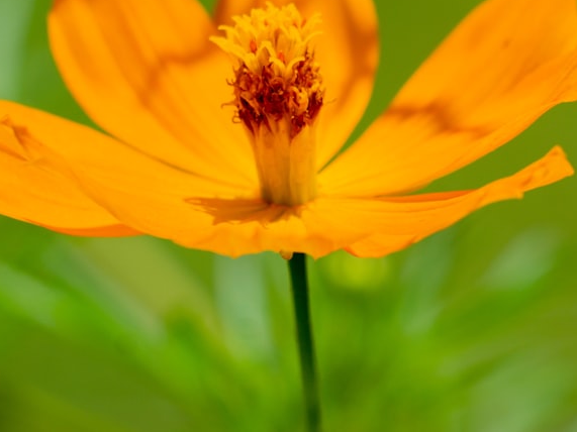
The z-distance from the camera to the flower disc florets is 15.7 cm.
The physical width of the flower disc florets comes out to 0.7 cm.
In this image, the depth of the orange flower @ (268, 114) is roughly 15.5 cm.
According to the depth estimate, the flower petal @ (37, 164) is 13.4 cm from the camera.
